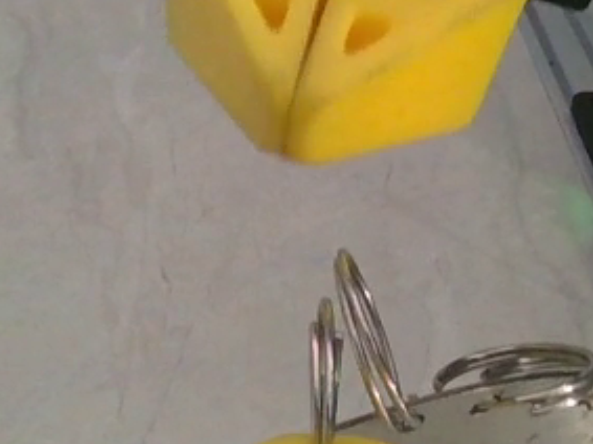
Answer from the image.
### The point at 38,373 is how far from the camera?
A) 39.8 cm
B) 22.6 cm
A

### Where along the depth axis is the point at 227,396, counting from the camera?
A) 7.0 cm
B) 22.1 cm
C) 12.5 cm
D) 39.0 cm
D

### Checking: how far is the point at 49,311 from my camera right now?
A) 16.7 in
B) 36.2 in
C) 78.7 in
A

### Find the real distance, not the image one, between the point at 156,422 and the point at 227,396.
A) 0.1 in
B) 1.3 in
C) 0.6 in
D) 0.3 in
B

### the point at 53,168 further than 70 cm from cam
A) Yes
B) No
B

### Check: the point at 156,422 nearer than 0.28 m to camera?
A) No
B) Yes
A

